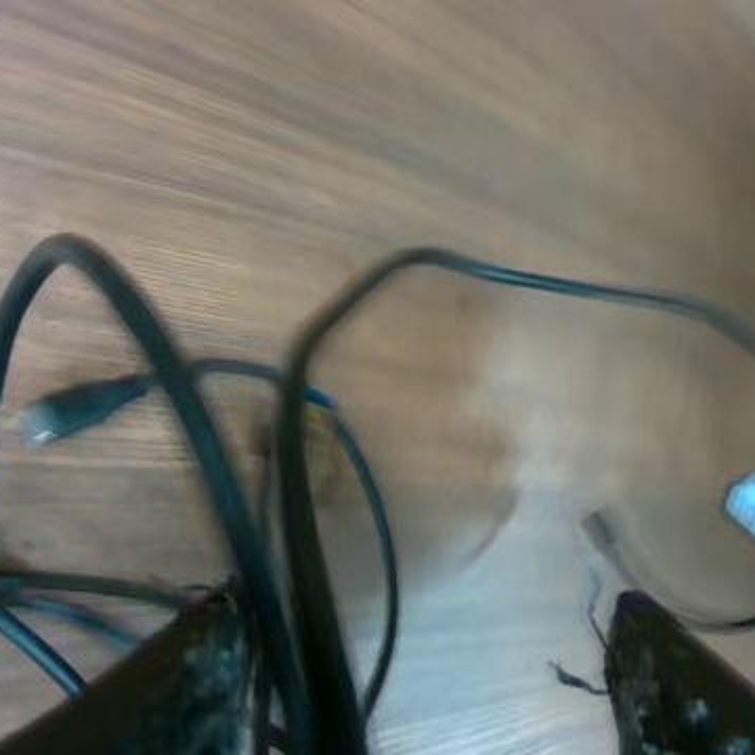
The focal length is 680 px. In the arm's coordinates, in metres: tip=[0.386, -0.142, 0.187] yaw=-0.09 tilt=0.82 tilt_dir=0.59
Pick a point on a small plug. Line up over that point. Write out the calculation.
Small plug: at (76, 407)
Going straight down, the gripper lands at: (88, 477)
Gap right in the image ≈ -0.005 m
Gap up in the image ≈ 0.026 m
Image right, in the arm's axes = (cos(yaw), sin(yaw)) = (cos(-0.09), sin(-0.09)) = (0.996, -0.090)
Image up, in the arm's axes = (-sin(yaw), cos(yaw)) = (0.090, 0.996)
Move = gap right * image right + gap up * image up = -0.005 * (0.996, -0.090) + 0.026 * (0.090, 0.996) = (-0.003, 0.026) m
Target = tip + move = (0.386, -0.142) + (-0.003, 0.026) = (0.383, -0.116) m
Length of the move = sqrt((-0.003)^2 + 0.026^2) = 0.026 m
Lined up already (within 0.02 m)? 0.026 >= 0.02, so no
